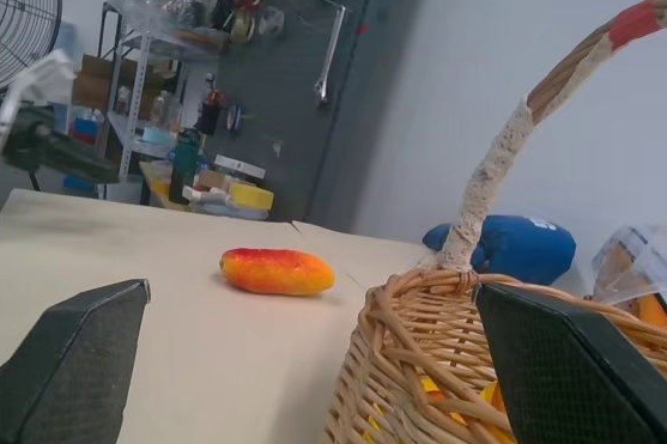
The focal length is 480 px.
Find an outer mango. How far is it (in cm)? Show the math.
Location: (274, 272)
Endpoints: (220, 268), (334, 275)
Apparent size = √((334 - 220)² + (275 - 268)²) = 114 px
Actual size ≈ 11.2 cm
Distance = focal length × actual size / apparent size = 480 × 11.2 / 114 = 47.2 cm
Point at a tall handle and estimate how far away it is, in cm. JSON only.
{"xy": [644, 18], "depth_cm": 19.7}
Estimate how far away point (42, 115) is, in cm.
41.2
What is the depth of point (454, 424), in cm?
15.8
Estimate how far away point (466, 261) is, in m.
0.288
